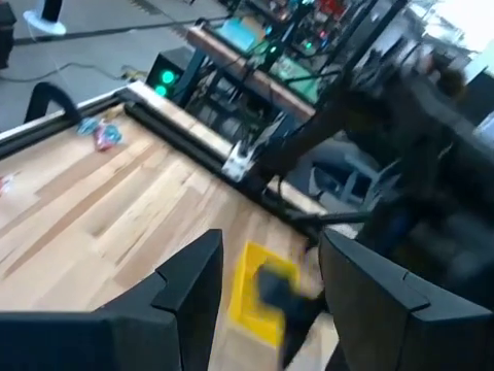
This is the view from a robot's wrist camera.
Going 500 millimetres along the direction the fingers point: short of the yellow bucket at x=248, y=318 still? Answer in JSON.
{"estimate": false}
